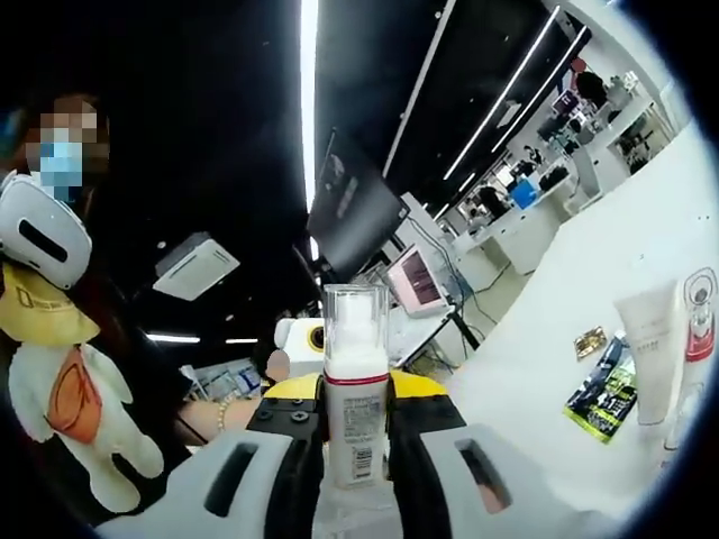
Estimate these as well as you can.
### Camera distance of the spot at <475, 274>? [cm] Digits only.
350.6

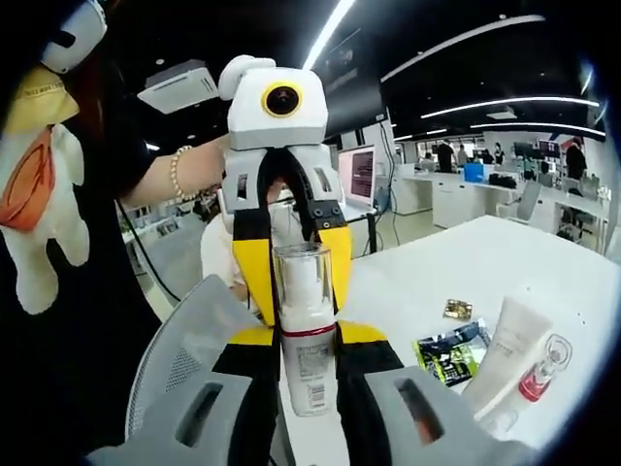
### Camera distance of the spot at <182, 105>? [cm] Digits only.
220.5

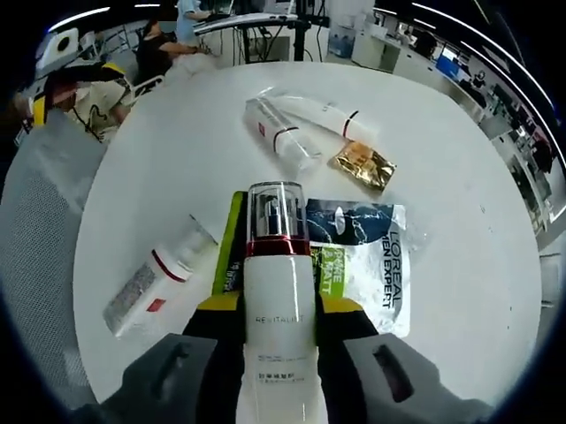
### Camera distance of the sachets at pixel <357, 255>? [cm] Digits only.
13.5

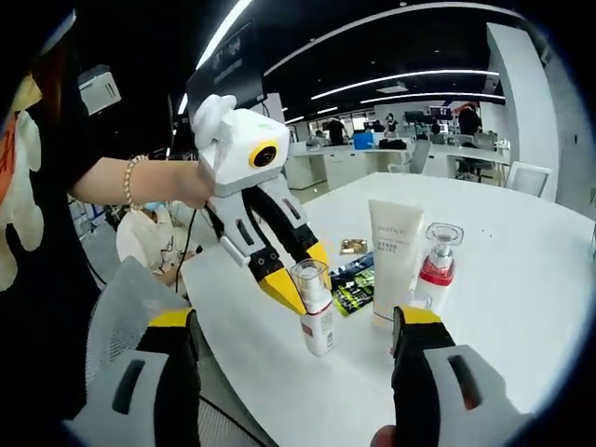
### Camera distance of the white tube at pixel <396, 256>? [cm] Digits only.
18.5

